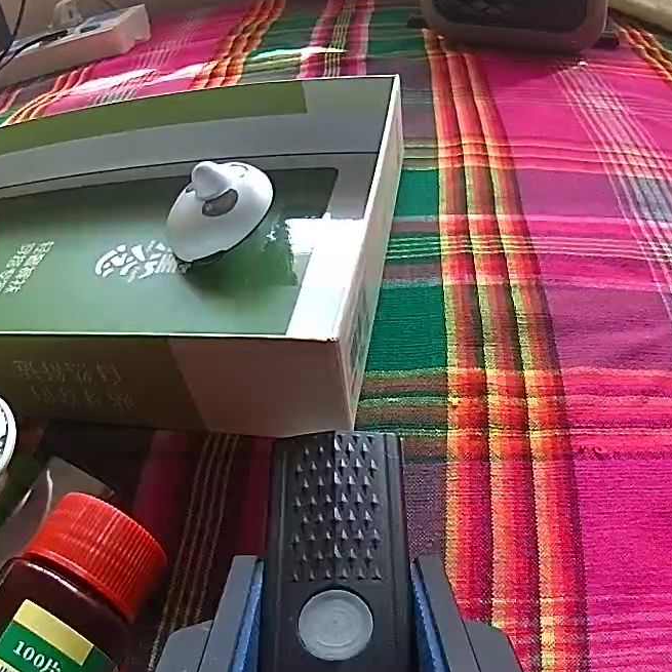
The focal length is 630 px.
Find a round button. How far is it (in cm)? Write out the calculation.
Location: (336, 620)
Edge pixels: (298, 625), (373, 625)
Size in the image = 373 − 298 = 75 px
True size ≈ 1.4 cm
Distance from the camera = focal length × true size / size in the image = 630 × 1.4 / 75 = 11.8 cm
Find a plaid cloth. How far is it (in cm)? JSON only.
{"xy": [661, 361], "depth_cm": 15.9}
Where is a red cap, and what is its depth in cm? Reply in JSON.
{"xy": [85, 537], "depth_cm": 11.6}
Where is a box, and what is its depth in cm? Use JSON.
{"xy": [74, 315], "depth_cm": 20.1}
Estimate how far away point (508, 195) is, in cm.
21.9
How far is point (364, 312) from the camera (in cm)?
16.3
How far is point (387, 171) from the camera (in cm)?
18.5
